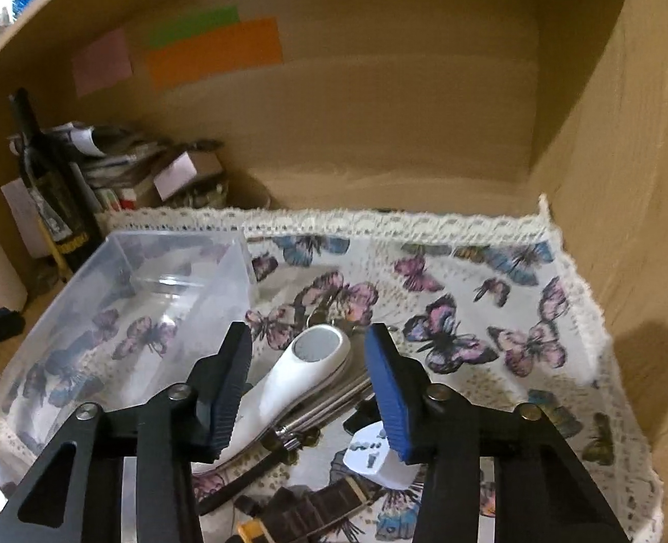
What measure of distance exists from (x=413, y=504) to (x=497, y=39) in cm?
44.0

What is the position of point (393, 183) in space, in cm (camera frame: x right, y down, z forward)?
(8.0, -11.6, 40.7)

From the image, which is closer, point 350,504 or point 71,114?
point 350,504

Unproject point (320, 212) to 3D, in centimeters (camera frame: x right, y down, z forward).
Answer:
(-1.5, -6.9, 36.5)

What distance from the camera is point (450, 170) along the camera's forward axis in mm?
381

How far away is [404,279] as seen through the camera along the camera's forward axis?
306mm

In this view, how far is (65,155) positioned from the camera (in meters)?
0.29

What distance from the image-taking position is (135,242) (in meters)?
0.28

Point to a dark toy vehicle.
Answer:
(304,521)

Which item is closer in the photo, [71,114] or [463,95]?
[463,95]

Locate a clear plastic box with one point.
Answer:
(145, 305)

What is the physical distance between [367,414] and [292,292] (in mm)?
144

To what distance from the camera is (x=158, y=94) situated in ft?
1.18

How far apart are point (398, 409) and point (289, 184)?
1.307 feet

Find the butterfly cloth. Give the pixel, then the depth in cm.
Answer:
(495, 326), 25.3 cm

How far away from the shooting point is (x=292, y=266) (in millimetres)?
337

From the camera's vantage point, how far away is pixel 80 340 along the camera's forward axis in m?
0.26

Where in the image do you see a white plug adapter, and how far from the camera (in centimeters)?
(374, 457), 15.1 centimeters

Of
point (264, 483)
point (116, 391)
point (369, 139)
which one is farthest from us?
point (369, 139)

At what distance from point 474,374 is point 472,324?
0.166 feet

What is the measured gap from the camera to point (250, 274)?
0.29m
